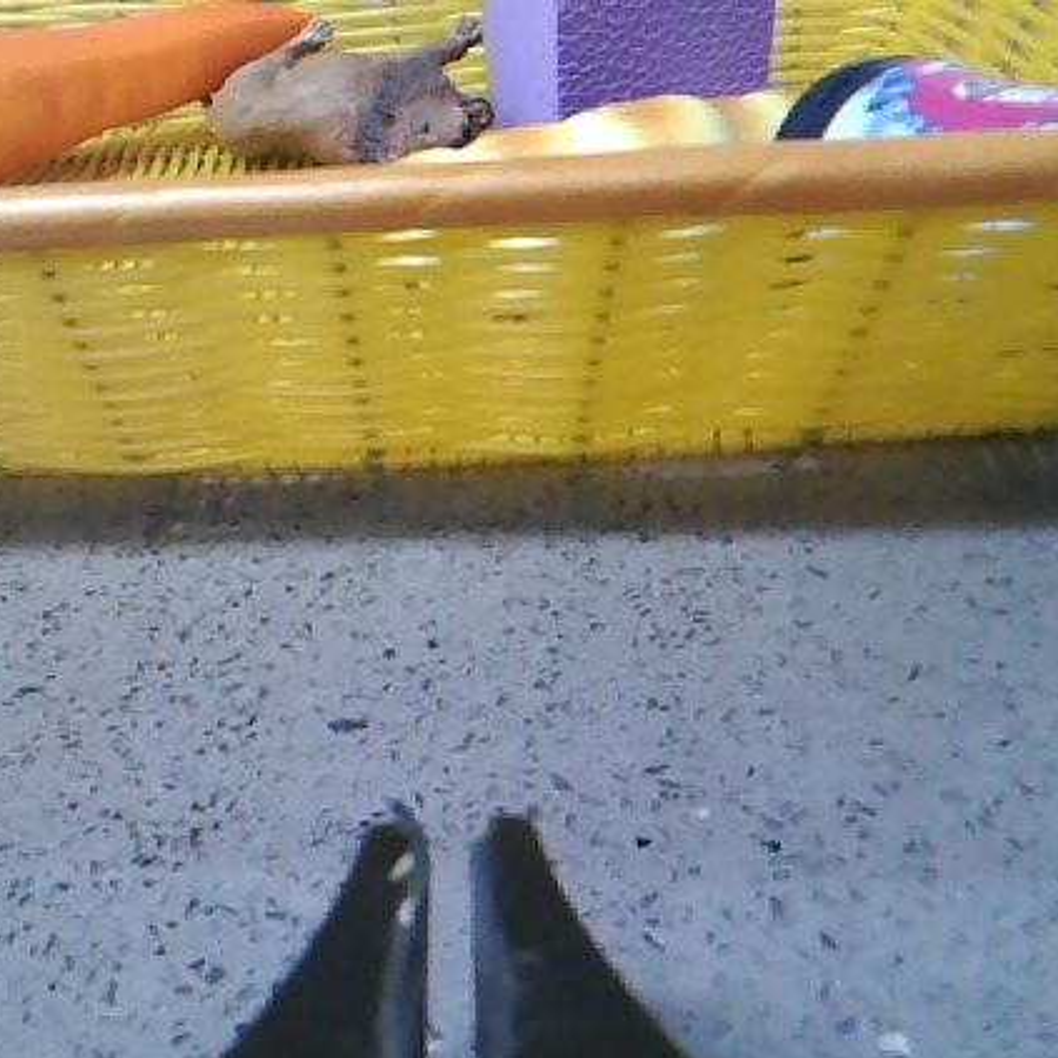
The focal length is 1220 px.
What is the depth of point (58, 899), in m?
0.173
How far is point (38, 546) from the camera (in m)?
0.239
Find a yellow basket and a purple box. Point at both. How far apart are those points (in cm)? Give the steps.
Yellow basket: pixel (158, 306), depth ≈ 19.9 cm
Purple box: pixel (564, 56), depth ≈ 30.9 cm
Gap in the image plane ≈ 11.6 cm
Depth gap = 30.9 - 19.9 = 11.0 cm
Straight-line distance = √(gap in the image plane² + depth gap²) = √(11.6² + 11.0²) = 16.0 cm
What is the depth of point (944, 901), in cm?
16.4
